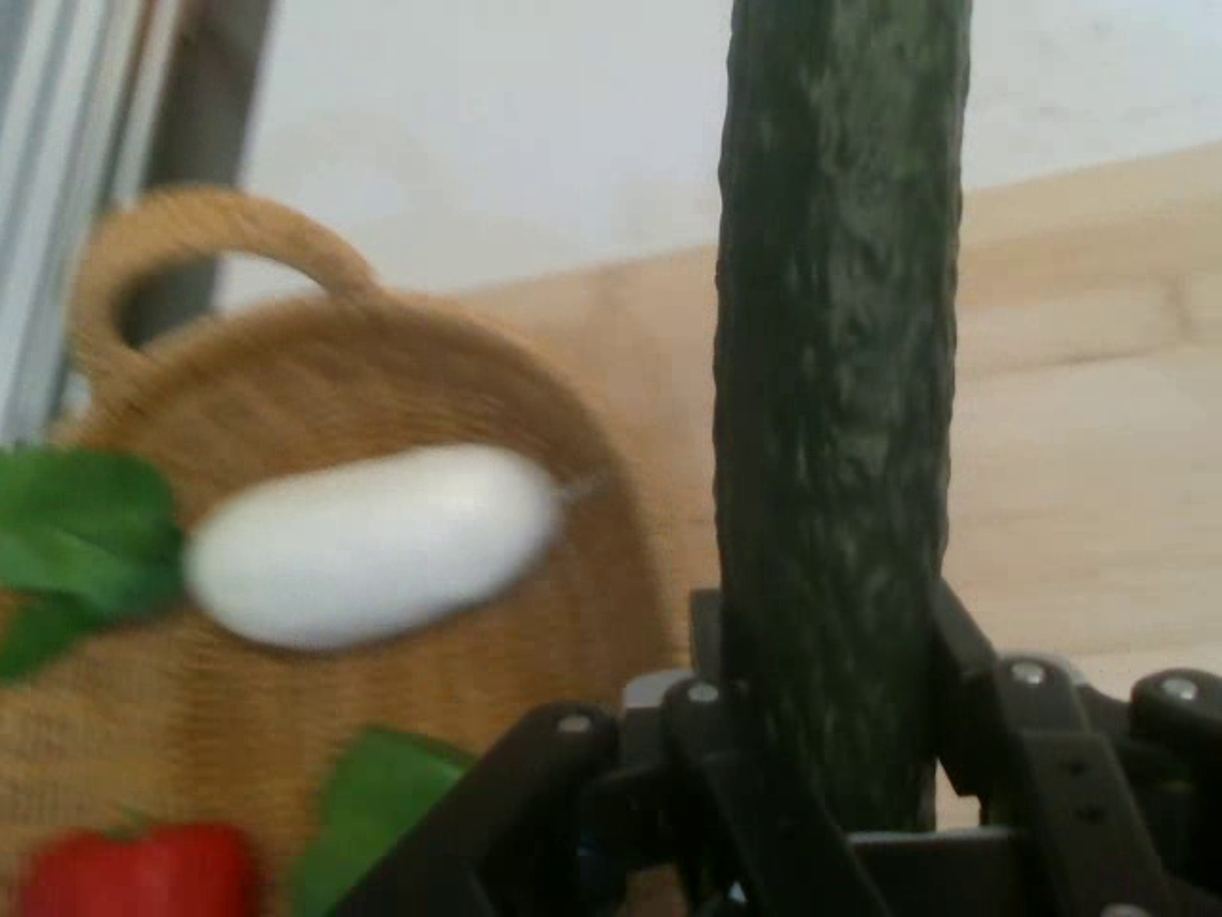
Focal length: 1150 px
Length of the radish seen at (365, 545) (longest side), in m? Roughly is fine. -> 0.13 m
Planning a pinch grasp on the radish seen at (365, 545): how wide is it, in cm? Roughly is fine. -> 6 cm
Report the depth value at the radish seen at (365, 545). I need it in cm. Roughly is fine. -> 37 cm
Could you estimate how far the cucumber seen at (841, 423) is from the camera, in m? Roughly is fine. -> 0.14 m
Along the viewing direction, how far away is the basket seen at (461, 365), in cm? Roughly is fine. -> 40 cm
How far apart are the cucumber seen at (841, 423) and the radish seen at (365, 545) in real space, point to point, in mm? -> 254 mm
